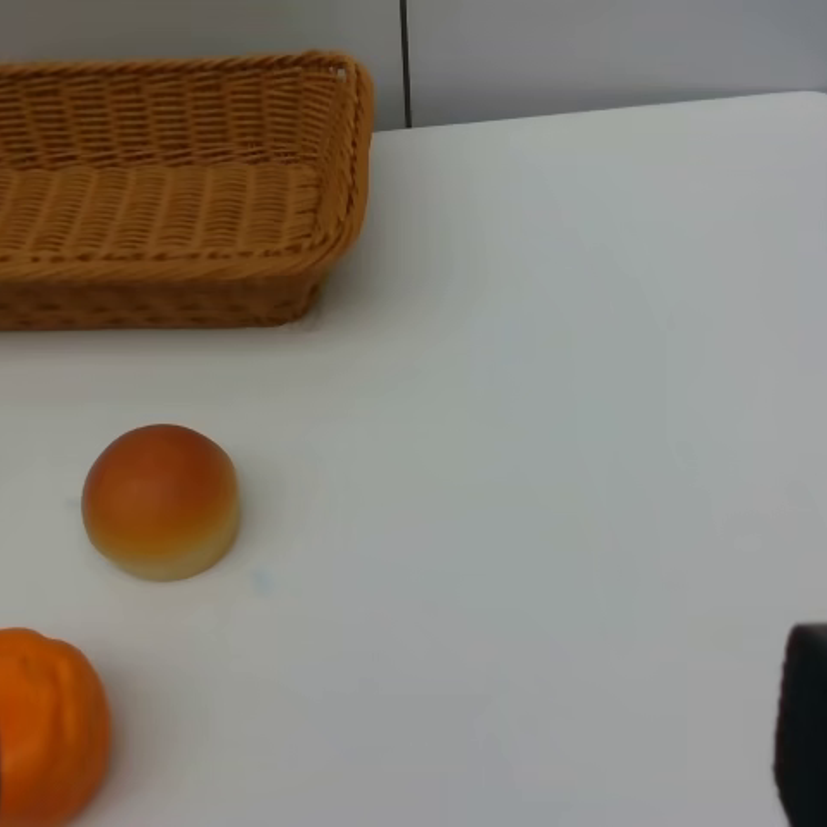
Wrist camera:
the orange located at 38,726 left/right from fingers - 102 mm to the left.
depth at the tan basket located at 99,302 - 538 mm.
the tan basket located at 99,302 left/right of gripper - Left.
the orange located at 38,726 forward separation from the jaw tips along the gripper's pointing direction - 182 mm.
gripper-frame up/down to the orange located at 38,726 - 152 mm down.
